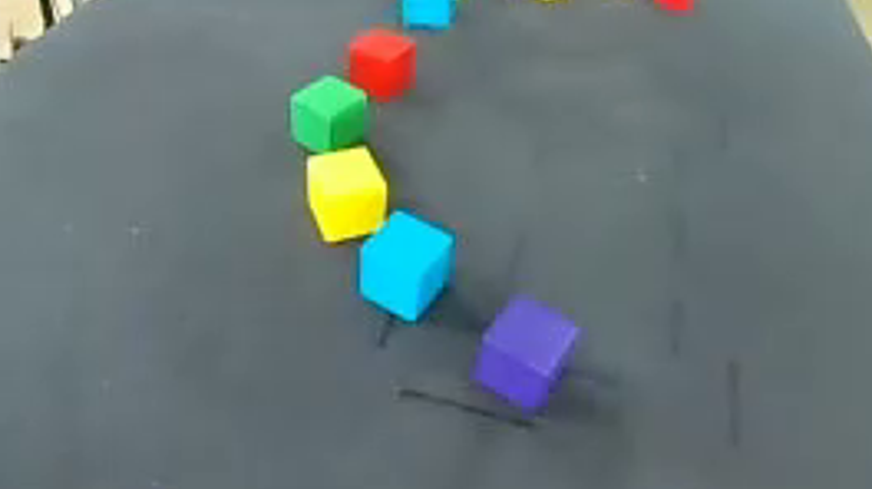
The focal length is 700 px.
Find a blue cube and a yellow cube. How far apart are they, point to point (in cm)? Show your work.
Blue cube: pixel (404, 269), depth ≈ 29.4 cm
Yellow cube: pixel (345, 186), depth ≈ 31.8 cm
Difference in the image plane ≈ 4.8 cm
Depth difference = 31.8 - 29.4 = 2.4 cm
Total distance = √(difference in the image plane² + depth difference²) = √(4.8² + 2.4²) = 5.4 cm
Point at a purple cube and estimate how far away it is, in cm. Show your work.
Pixel: (530, 341)
Edge pixels: (501, 394), (547, 309)
Size in pixels = √((547 - 501)² + (394 - 309)²) = 97 px
True size ≈ 3.8 cm
Distance = focal length × true size / size in pixels = 700 × 3.8 / 97 = 27.4 cm
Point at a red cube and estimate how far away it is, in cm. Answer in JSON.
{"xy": [381, 54], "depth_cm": 40.2}
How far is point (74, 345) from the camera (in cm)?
28.0
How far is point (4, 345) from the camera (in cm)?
27.4
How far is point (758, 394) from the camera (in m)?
0.297
